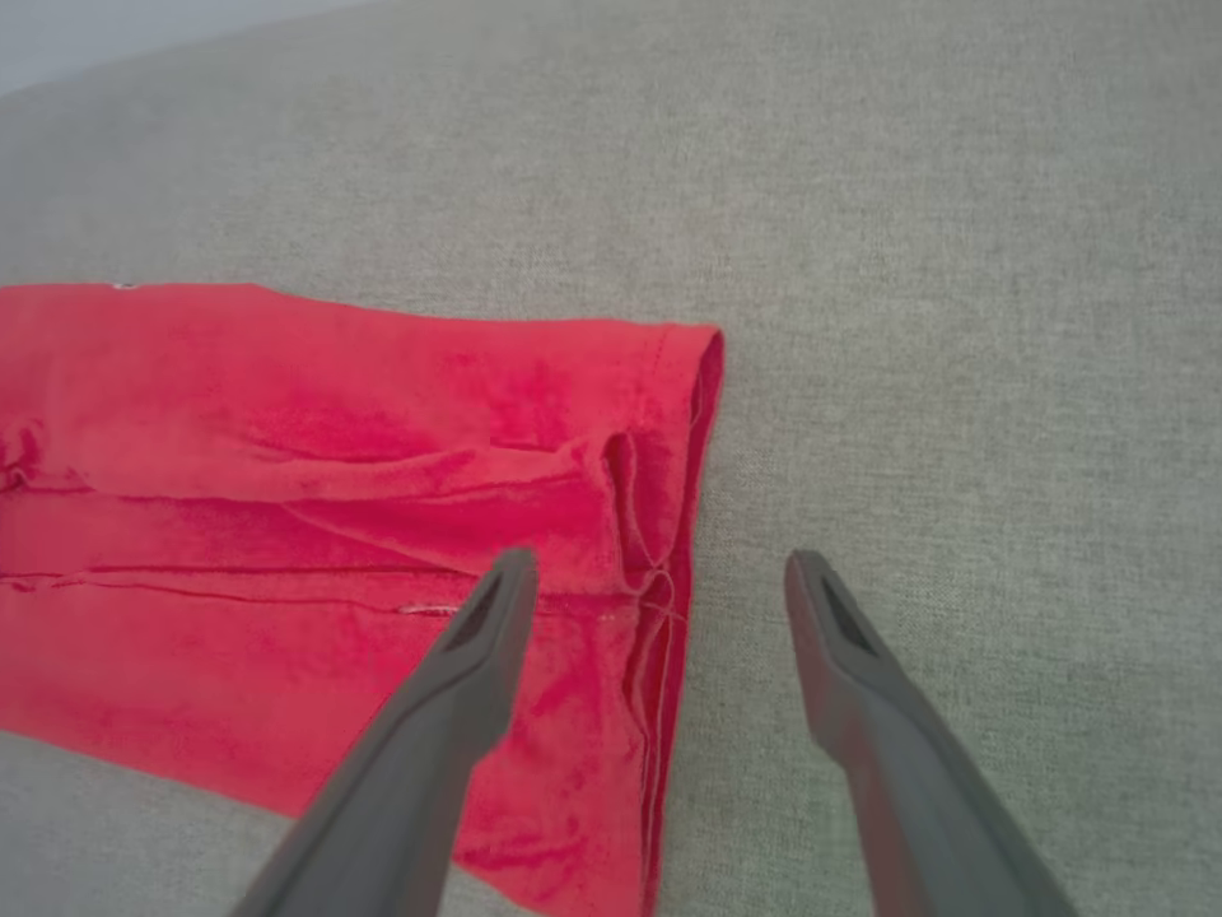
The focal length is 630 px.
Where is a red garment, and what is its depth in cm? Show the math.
Position in the image: (265, 460)
Edge pixels: (237, 797), (282, 295)
Span in the image = sqrt((282 - 237)^2 + (797 - 295)^2) = 504 px
True span: about 15.7 cm
Distance = focal length * true span / span in the image = 630 * 15.7 / 504 = 19.6 cm
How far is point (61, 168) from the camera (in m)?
0.33
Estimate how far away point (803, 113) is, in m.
0.21
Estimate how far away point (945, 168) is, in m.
0.19
